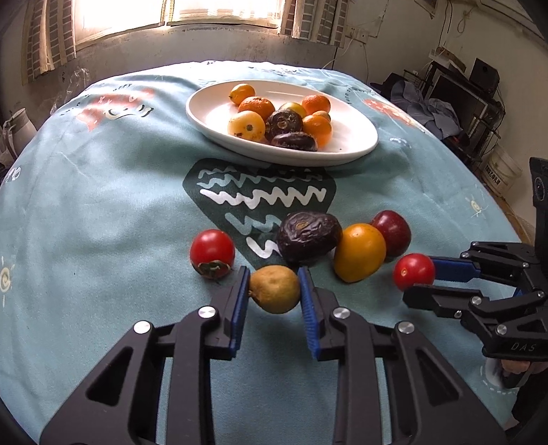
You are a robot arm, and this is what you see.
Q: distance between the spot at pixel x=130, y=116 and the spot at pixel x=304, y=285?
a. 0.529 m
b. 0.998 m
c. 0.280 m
c
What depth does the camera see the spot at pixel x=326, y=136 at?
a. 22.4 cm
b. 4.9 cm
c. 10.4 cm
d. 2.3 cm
a
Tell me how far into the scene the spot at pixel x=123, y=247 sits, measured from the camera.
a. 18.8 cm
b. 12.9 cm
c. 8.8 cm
b
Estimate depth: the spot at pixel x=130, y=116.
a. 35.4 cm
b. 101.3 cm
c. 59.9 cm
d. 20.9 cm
d
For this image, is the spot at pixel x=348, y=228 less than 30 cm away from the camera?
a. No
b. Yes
b
